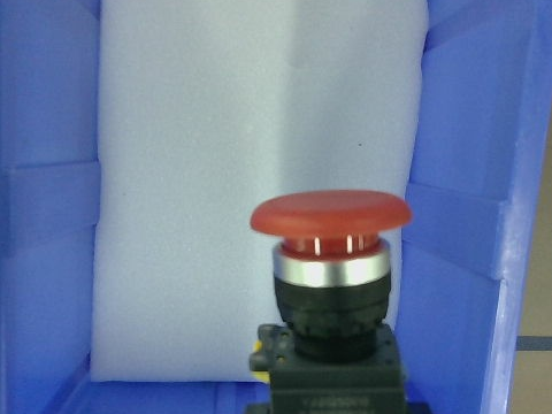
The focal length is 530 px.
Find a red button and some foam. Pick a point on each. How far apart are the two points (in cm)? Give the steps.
Red button: at (324, 223), depth ~ 13.0 cm
Foam: at (255, 83), depth ~ 27.8 cm
Difference in the image plane ~ 8.3 cm
Depth difference = 27.8 - 13.0 = 14.8 cm
Distance = sqrt(difference in the image plane**2 + depth difference**2) = sqrt(8.3**2 + 14.8**2) = 17.0 cm
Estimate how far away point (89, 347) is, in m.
0.288
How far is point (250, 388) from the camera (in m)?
0.301
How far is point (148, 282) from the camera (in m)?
0.287
